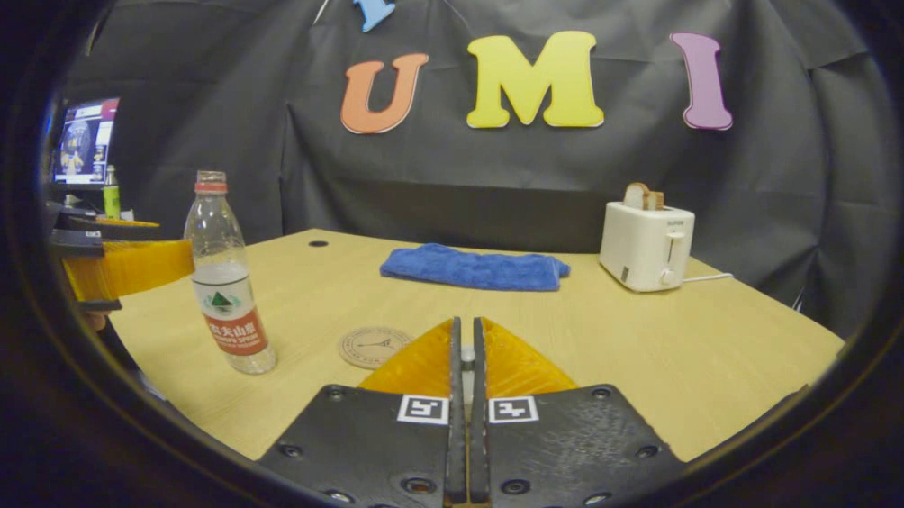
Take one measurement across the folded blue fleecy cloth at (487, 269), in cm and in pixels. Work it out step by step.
Physical size ~ 36.2 cm
Opposite edges: (386, 259), (562, 277)
Size in the image = sqrt((562 - 386)**2 + (277 - 259)**2) = 177 px
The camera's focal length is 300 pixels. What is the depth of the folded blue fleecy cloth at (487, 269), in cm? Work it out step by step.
Depth = focal length * physical size / size in the image = 300 * 36.2 / 177 = 61.4 cm
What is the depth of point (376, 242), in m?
0.857
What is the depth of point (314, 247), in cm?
76.3
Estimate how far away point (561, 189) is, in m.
0.720
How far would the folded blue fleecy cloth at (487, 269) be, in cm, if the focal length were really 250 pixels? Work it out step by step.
Depth = focal length * physical size / size in the image = 250 * 36.2 / 177 = 51.1 cm
